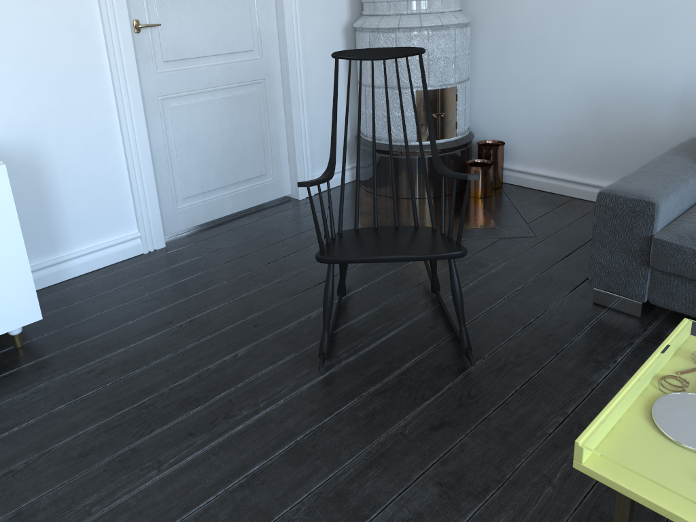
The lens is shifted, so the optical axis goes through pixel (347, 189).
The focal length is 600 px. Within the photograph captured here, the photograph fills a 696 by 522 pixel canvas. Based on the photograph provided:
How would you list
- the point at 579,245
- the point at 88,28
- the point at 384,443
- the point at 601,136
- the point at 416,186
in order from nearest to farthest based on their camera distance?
the point at 384,443 → the point at 88,28 → the point at 579,245 → the point at 601,136 → the point at 416,186

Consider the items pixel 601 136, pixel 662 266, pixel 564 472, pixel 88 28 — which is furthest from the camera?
pixel 601 136

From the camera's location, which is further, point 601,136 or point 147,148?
point 601,136

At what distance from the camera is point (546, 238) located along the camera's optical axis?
303cm

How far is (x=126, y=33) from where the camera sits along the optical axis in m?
2.81

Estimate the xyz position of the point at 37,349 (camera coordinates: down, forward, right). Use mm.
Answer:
(609, 2289, -1189)

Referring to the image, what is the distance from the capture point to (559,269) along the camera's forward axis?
270 centimetres

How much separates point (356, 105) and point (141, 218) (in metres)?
1.63

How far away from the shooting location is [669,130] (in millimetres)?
3103

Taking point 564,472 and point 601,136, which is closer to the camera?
point 564,472

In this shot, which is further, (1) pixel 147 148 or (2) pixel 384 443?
(1) pixel 147 148

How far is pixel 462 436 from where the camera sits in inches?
68.2

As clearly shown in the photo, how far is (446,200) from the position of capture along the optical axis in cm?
363

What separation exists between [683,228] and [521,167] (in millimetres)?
1685

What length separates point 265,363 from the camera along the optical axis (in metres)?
2.13

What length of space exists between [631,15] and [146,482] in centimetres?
301

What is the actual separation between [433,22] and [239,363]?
2.18m

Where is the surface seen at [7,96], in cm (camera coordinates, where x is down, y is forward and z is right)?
(-39, 254, -144)

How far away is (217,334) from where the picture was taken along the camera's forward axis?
2.32 m

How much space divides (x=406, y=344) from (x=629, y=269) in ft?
2.88

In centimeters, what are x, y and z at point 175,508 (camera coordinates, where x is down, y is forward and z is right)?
(82, 154, -44)

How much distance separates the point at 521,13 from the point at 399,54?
1.38 m

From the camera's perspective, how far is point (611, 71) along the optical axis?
3239 millimetres
